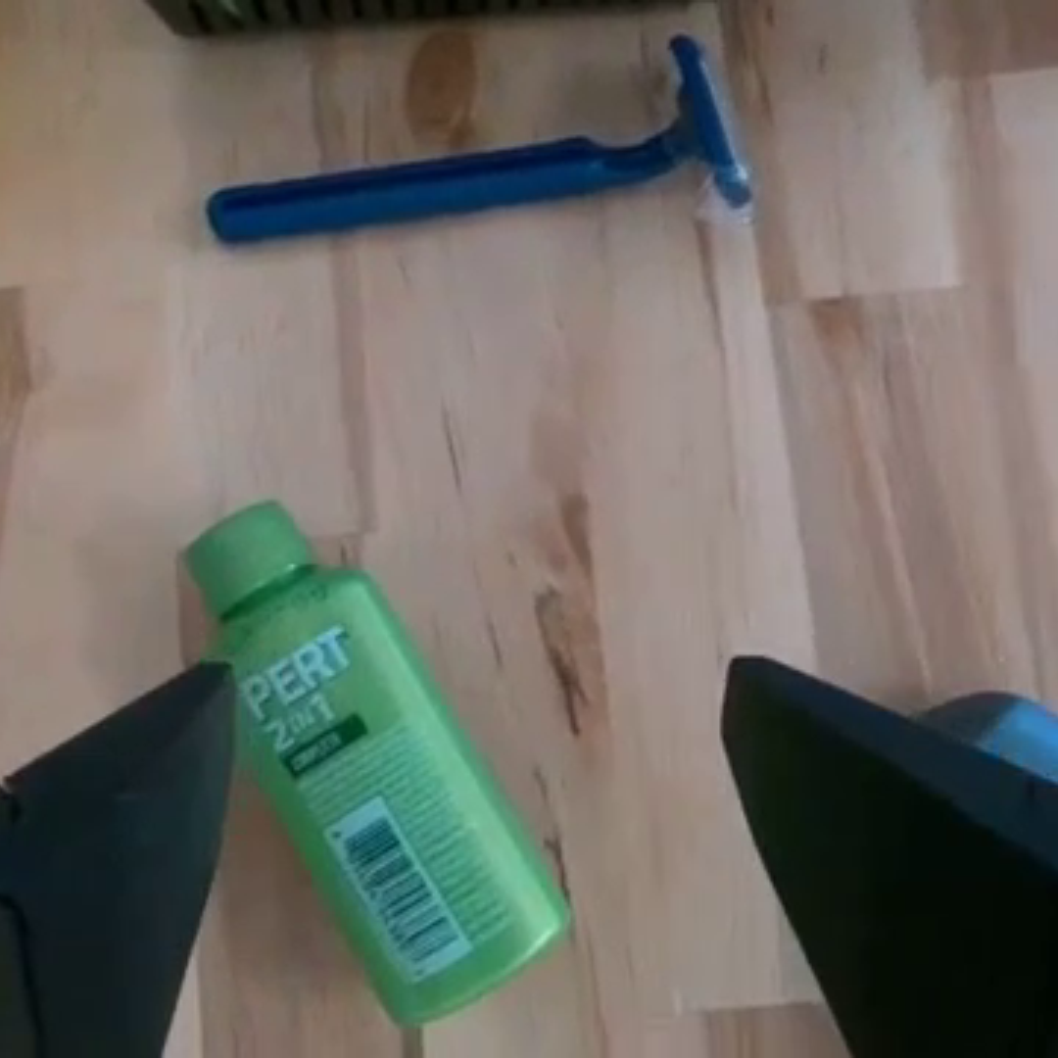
Query: Quick check: width of the bright green bottle, in cm? No need to be exact.
Result: about 4 centimetres
Query: Depth to the blue razor, please. Use cm. No need to be exact.
Result: about 20 centimetres
Query: Estimate the distance from the camera to the bright green bottle. Use cm. No need to be exact.
Result: about 17 centimetres
Query: How long is the bright green bottle physically, in cm? No need to be exact.
Result: about 10 centimetres
